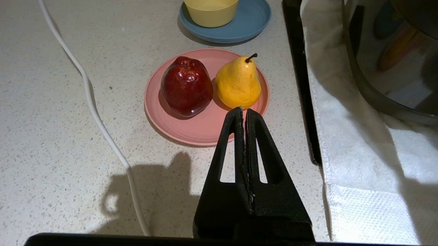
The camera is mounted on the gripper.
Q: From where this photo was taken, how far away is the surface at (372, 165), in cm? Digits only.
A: 30
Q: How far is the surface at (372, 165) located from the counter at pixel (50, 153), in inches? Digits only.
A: 17
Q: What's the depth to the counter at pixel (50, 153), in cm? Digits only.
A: 30
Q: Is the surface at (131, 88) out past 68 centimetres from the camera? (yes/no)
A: no
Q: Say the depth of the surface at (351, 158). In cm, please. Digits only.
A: 31
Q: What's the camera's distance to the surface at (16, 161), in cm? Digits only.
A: 30
